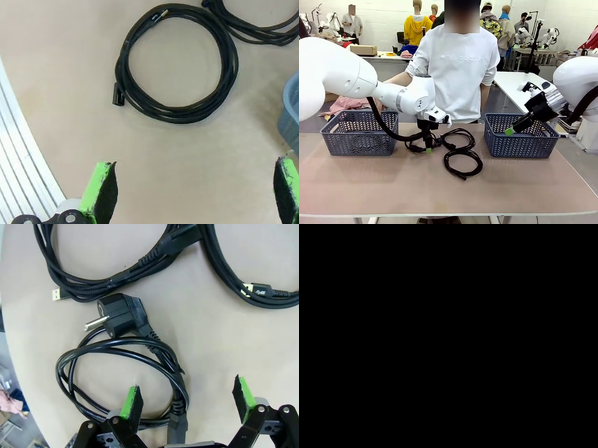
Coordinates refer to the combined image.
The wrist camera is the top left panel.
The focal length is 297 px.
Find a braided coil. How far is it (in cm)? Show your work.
Location: (178, 64)
Opposite edges: (158, 119), (199, 7)
Span in the image = √((199 - 158)² + (119 - 7)²) = 119 px
Real span ≈ 16.4 cm
Depth = focal length × real span / span in the image = 297 × 16.4 / 119 = 40.9 cm
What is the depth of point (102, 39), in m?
0.436
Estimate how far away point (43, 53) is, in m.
0.445
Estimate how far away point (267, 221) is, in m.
0.327
